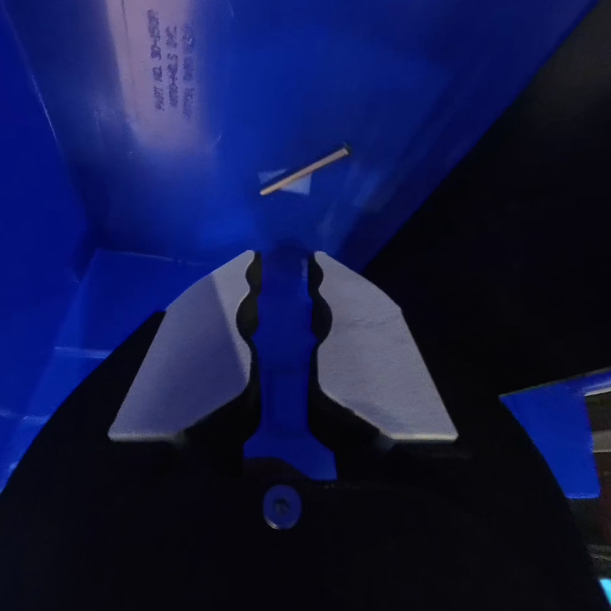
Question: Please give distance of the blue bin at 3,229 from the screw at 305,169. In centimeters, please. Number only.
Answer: 10

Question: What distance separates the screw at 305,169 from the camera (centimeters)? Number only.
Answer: 11

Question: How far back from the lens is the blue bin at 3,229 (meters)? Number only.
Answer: 0.09

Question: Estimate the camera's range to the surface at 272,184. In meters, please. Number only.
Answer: 0.12

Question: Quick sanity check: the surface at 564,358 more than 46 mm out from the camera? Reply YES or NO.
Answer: YES

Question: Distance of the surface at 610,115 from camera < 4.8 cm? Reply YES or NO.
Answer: NO

